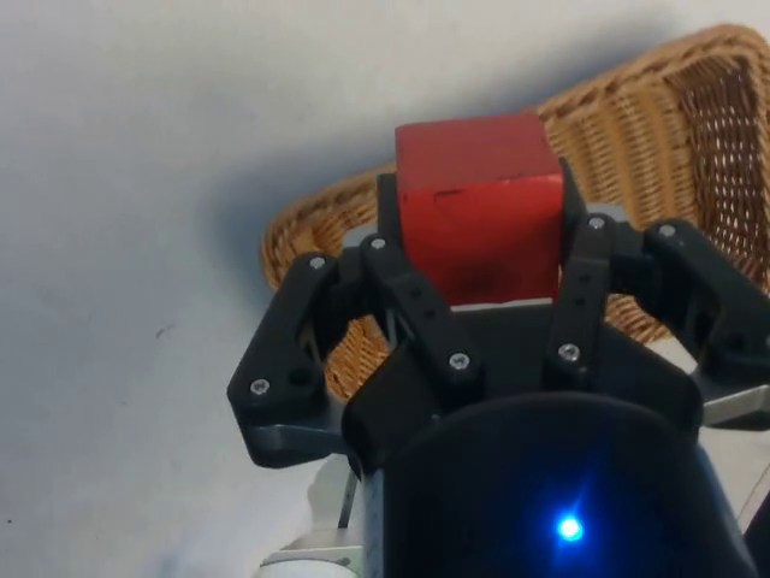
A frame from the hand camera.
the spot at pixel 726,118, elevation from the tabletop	0.035 meters
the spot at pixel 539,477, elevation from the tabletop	0.333 meters
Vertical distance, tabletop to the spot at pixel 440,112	0.000 meters
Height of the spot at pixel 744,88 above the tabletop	0.048 meters
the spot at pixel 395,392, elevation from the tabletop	0.299 meters
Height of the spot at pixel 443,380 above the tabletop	0.304 meters
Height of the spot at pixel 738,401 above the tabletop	0.309 meters
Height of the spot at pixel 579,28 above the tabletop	0.000 meters
